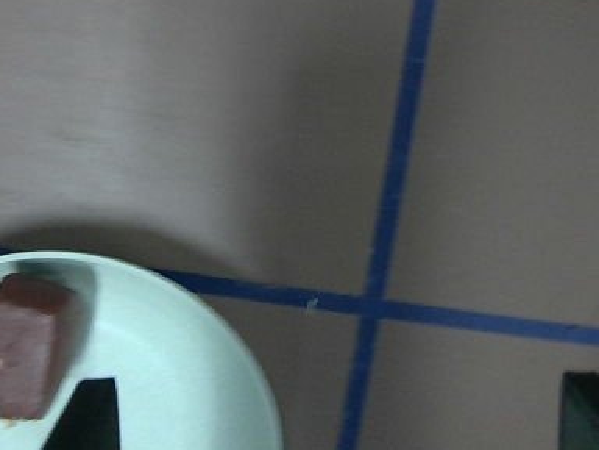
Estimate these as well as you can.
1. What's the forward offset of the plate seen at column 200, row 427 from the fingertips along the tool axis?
185 mm in the pointing direction.
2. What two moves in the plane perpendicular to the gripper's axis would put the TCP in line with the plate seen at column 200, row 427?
Go 51 mm to the left and 108 mm down.
